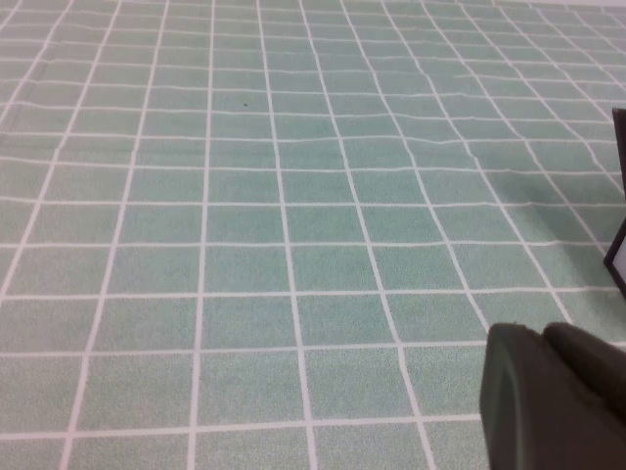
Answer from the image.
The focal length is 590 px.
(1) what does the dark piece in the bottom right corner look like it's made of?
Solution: Dark rubber or plastic
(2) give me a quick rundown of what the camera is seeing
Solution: A pale green surface with a grid of white lines fills most of the view. Dark gripper fingers poke in at the bottom right, and part of a black and light-colored object is cut off at the right edge. There's also a tiny dark speck on the surface toward the back.
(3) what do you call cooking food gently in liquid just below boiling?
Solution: Simmering
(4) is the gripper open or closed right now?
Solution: Looks closed, fingers together
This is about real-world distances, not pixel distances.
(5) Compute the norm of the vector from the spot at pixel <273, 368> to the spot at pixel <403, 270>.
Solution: Approx. 4.0 inches
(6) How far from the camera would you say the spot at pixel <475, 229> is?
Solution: Approx. 14.5 inches
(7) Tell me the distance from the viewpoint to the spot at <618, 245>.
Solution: Approx. 13.5 inches
